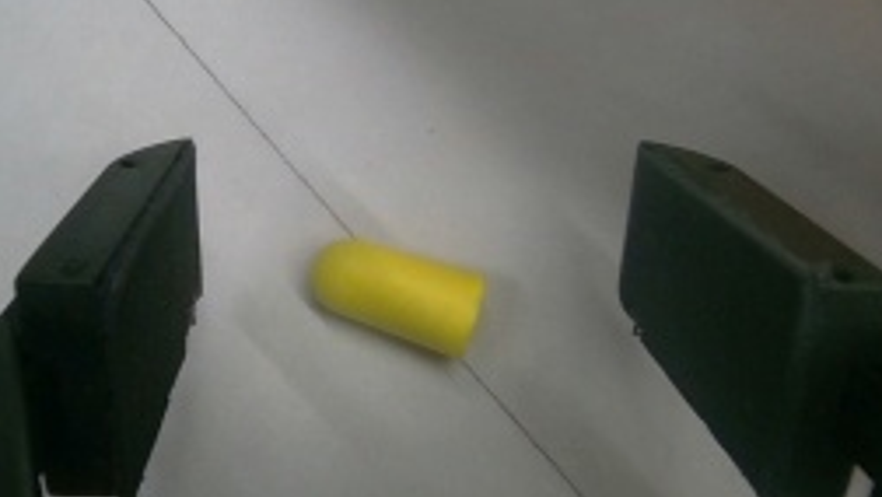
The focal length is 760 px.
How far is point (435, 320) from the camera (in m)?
0.104
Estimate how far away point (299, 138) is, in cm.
12.7
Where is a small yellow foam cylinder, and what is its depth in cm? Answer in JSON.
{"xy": [393, 292], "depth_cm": 10.6}
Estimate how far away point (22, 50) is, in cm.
13.3
